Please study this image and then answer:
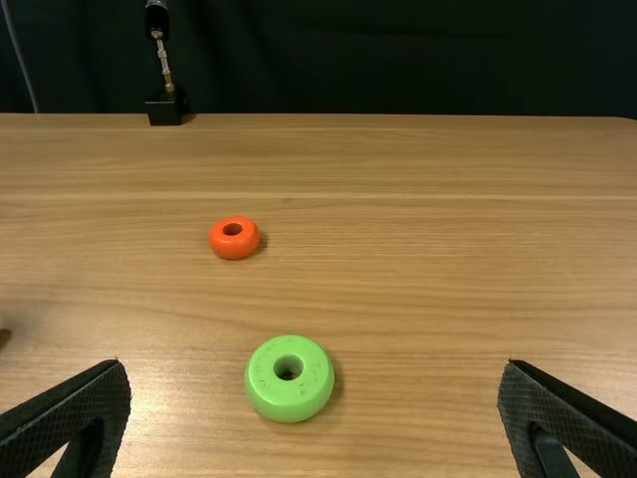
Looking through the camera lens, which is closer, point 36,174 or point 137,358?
point 137,358

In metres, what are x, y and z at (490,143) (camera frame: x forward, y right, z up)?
(0.506, 0.234, 0.128)

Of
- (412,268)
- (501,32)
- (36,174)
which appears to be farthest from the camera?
(501,32)

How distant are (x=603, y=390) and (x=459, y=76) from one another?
55.1cm

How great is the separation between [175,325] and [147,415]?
0.067 meters

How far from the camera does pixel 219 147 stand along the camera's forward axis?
50.1cm

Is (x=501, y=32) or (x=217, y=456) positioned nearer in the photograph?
(x=217, y=456)

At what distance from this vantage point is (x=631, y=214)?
380 millimetres

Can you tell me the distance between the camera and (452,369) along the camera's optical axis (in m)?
0.248

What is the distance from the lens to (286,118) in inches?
22.64

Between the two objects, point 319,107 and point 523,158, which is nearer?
point 523,158

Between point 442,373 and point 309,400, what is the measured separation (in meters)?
0.091

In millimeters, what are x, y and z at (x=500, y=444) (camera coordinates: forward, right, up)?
(211, 104, -113)

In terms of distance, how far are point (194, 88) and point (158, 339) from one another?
558mm

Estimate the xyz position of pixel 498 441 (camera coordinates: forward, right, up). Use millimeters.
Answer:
(213, 103, -112)

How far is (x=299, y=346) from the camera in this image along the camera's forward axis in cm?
24.0

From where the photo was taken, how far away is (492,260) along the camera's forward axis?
330 mm

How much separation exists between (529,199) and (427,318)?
0.697 ft

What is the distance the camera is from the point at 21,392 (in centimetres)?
23.7

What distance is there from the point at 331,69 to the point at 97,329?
0.552 meters

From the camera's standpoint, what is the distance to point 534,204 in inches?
15.57

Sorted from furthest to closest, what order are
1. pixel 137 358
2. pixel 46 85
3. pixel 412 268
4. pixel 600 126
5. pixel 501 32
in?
1. pixel 46 85
2. pixel 501 32
3. pixel 600 126
4. pixel 412 268
5. pixel 137 358

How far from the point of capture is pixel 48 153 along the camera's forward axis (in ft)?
1.623
